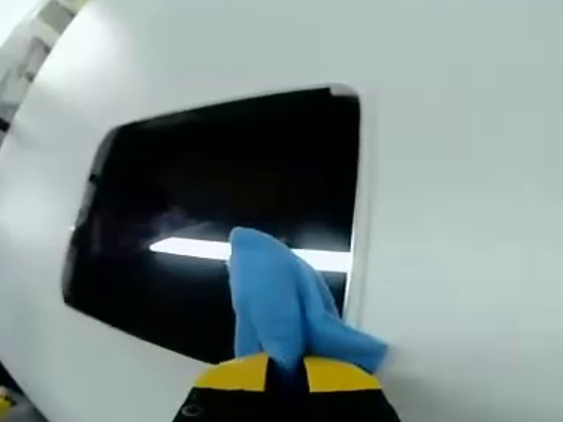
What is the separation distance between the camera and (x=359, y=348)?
0.110 metres

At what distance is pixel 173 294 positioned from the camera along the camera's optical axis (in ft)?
0.546

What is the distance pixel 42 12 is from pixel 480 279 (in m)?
4.967

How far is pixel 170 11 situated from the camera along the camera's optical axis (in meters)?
0.317

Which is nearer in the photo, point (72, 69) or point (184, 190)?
point (184, 190)

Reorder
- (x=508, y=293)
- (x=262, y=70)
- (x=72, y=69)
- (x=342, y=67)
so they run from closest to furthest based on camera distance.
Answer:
(x=508, y=293)
(x=342, y=67)
(x=262, y=70)
(x=72, y=69)

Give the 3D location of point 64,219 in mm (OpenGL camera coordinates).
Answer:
(-207, -8, -251)

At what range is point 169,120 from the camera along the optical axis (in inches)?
8.63

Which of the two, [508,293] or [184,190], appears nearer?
[508,293]

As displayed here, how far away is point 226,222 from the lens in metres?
0.168

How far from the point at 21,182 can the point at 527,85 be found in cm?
56.6

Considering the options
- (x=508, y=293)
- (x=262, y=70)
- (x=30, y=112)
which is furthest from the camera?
(x=30, y=112)

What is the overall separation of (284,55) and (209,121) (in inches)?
2.80

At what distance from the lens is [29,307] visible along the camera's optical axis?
9.44 inches

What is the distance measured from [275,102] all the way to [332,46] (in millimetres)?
59

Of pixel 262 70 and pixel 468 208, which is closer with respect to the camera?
pixel 468 208

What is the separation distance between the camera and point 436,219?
5.20 inches

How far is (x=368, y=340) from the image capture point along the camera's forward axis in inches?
4.42

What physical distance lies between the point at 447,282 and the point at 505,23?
182 mm

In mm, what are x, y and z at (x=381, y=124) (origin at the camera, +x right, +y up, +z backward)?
(54, 46, -158)

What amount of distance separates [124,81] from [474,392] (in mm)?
386

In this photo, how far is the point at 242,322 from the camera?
0.120 meters

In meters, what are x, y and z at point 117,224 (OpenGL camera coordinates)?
(-0.119, -0.010, -0.206)
